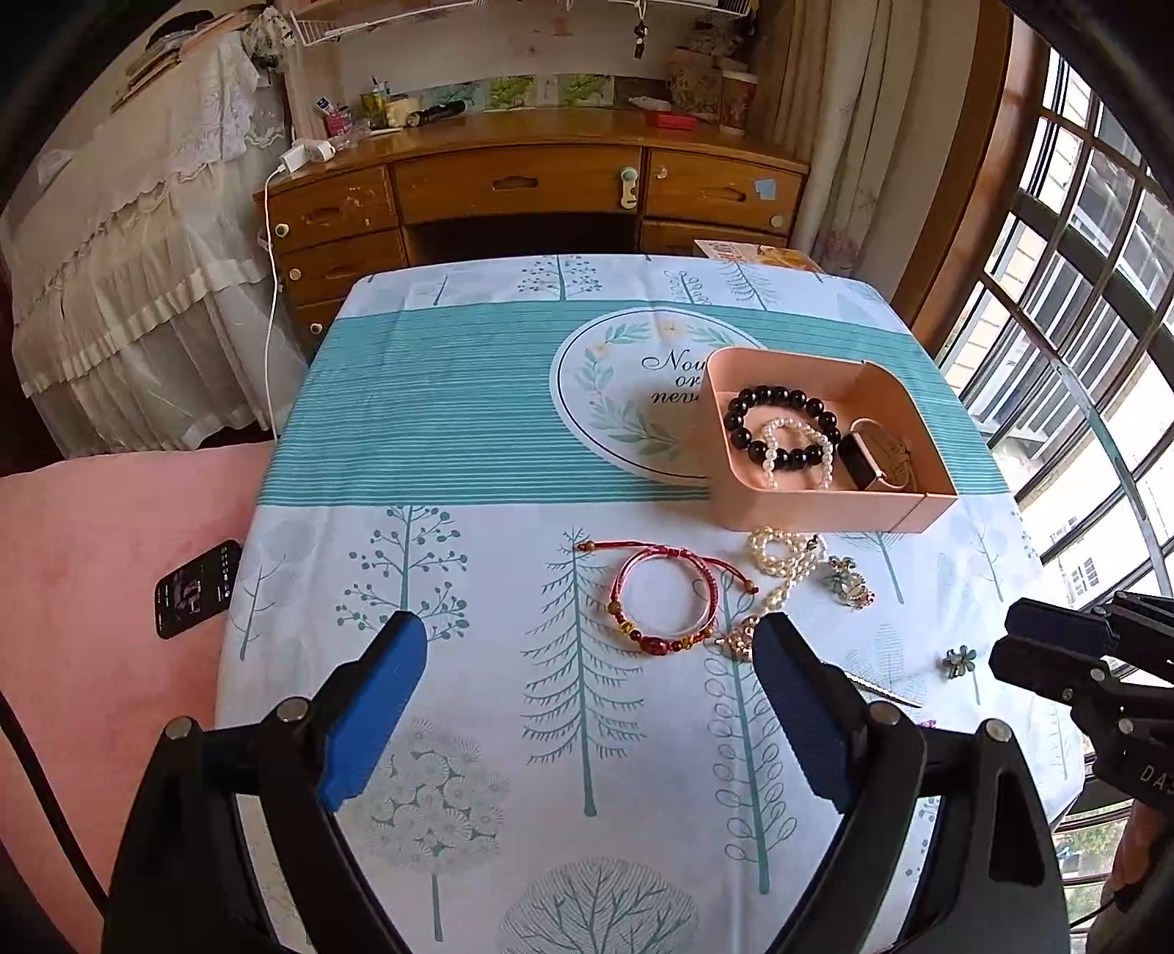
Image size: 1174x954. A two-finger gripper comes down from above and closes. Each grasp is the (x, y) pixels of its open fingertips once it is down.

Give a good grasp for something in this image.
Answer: [[836, 603], [860, 563]]

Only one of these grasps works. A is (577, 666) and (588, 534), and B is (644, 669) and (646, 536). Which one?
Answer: B

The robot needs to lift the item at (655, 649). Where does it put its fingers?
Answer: [[599, 583], [725, 631]]

